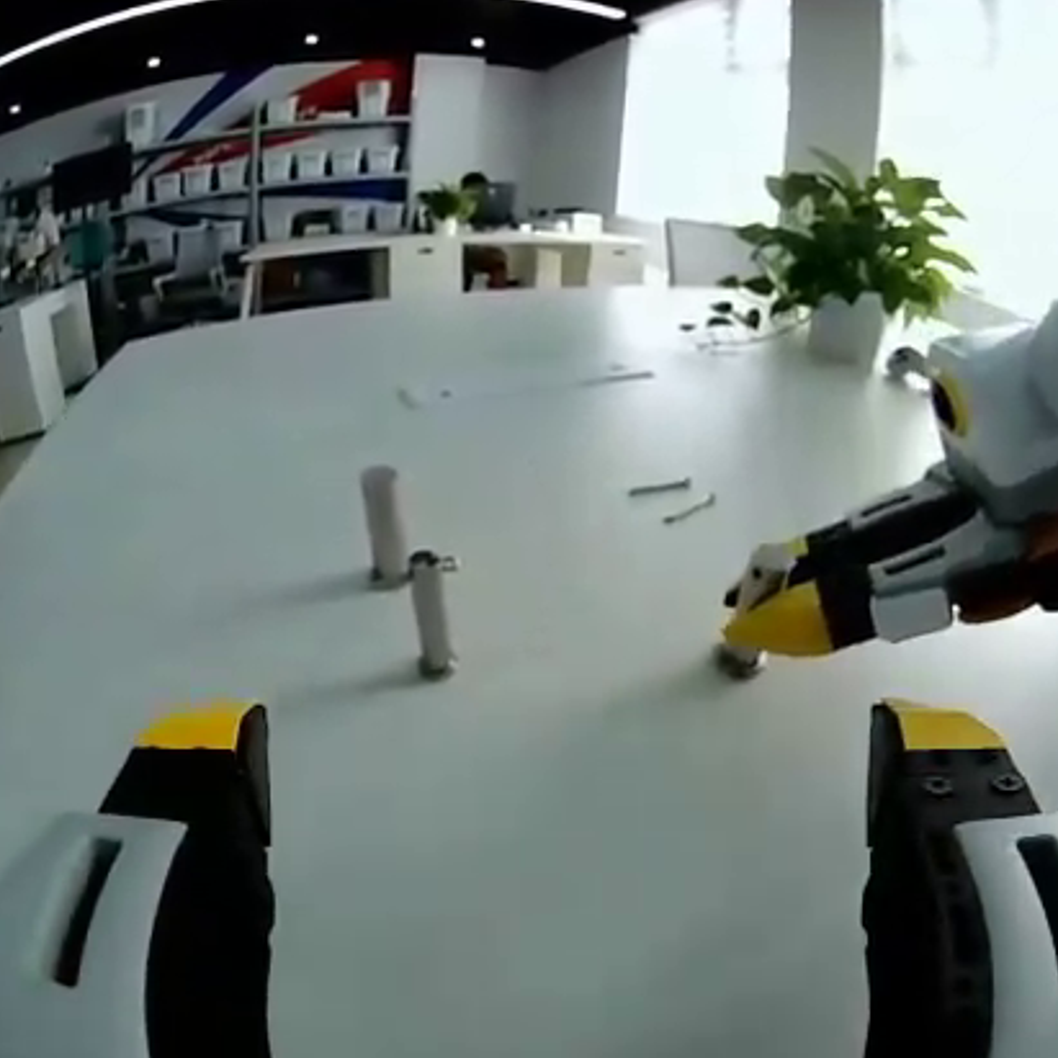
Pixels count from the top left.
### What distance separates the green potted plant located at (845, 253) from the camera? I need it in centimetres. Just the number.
70.6

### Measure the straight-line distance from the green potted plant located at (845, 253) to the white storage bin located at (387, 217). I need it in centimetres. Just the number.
467.8

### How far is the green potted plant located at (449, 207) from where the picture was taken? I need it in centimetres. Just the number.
295.5

